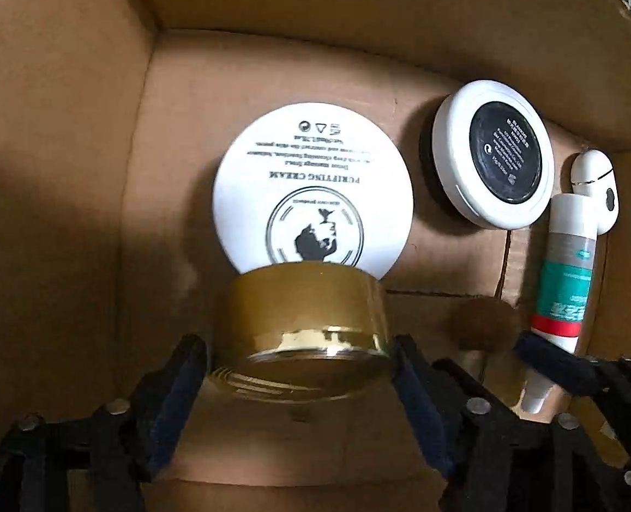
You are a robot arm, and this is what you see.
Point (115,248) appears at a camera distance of 0.128 metres.
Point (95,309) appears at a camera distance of 0.114 metres.
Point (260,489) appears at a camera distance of 0.156 metres.
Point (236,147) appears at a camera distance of 0.100 metres.
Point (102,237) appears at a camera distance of 0.115 metres.
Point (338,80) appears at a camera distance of 0.145 metres.
